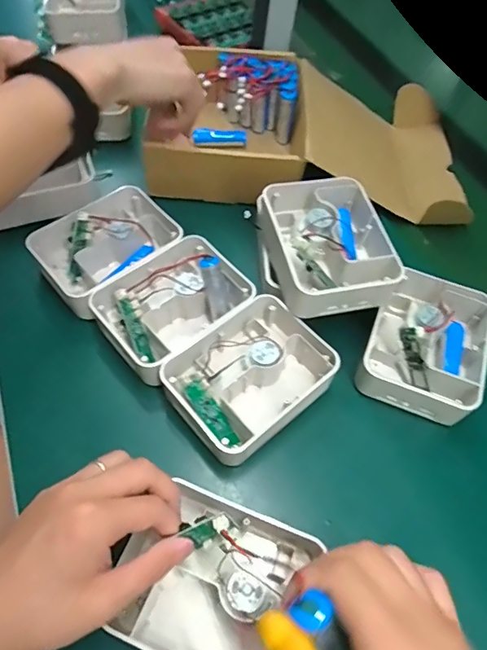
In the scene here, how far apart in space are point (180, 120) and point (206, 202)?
0.314ft

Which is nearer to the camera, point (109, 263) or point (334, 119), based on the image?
point (109, 263)

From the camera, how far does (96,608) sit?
256 millimetres

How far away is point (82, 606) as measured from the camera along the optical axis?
25.2 centimetres

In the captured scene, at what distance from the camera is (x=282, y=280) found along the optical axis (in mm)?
431

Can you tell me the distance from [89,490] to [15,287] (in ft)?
0.993

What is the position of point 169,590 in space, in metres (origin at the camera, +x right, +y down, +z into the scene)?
(-0.052, 0.186, 0.328)

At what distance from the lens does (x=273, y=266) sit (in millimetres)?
439

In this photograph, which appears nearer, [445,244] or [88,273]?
[88,273]

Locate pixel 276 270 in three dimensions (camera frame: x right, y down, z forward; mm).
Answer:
(31, -51, 436)

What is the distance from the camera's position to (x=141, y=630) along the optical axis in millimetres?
312

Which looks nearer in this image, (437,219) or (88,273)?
(88,273)

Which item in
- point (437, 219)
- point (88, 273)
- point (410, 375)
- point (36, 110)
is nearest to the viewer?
point (36, 110)

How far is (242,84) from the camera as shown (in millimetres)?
551

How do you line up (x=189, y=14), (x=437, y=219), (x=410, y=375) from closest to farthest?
(x=410, y=375)
(x=437, y=219)
(x=189, y=14)

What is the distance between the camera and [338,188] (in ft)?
1.470

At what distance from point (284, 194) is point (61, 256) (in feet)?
0.774

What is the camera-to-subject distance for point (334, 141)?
1.767 feet

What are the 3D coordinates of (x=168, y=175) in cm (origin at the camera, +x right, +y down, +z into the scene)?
(-8.3, -16.5, 51.6)

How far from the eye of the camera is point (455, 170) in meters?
0.615

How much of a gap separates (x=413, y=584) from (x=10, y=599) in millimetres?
209

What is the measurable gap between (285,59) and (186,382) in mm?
450

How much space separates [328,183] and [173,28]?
447mm
